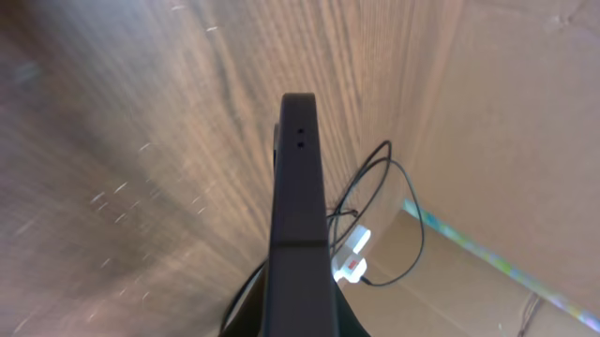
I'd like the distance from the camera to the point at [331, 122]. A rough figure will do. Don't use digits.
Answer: twenty-nine centimetres
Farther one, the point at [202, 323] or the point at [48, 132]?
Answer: the point at [48, 132]
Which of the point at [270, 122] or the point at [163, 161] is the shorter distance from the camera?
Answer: the point at [163, 161]
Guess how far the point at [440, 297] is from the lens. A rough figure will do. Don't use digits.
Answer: eighty-nine centimetres
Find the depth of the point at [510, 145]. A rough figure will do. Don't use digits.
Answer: fifty-seven centimetres
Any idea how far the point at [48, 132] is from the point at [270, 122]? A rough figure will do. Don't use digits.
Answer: thirteen centimetres
